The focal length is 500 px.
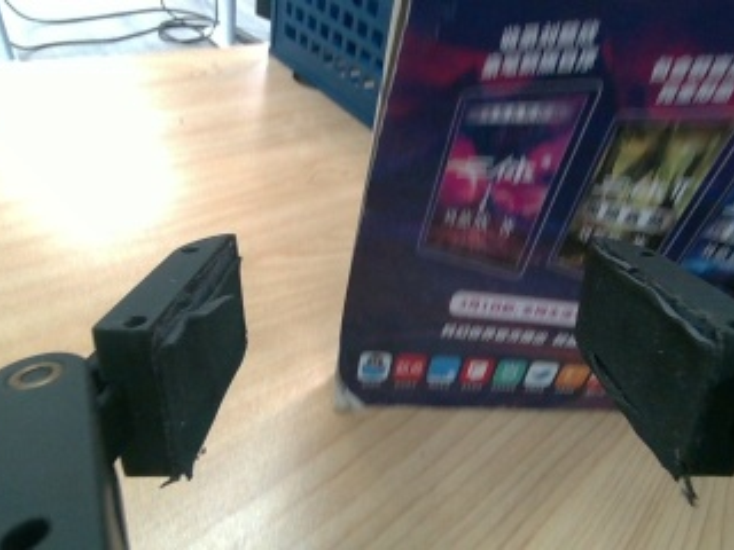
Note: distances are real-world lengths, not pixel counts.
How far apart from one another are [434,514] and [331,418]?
0.054 metres

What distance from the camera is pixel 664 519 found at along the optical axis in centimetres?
19.7

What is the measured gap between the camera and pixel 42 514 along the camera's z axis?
48 millimetres

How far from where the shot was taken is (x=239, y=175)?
31.6 centimetres

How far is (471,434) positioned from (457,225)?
0.332 feet

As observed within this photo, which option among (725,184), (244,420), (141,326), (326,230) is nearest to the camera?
(141,326)

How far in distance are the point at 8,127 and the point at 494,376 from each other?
1.052ft

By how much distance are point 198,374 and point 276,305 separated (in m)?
0.162

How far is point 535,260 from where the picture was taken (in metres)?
0.166

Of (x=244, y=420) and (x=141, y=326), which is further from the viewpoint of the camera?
(x=244, y=420)

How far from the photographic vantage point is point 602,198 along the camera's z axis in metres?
0.151

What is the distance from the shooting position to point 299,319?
24.0 centimetres

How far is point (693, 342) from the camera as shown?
7.2cm

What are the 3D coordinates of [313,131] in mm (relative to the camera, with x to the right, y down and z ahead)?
(-40, -107, 373)

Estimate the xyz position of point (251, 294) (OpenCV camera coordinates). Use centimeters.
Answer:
(-5.7, 1.0, 24.6)

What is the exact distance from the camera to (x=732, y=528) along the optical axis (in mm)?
199

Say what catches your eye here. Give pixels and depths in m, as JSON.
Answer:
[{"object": "magazine", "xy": [608, 193], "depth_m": 0.150}]

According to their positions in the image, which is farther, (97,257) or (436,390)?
(97,257)
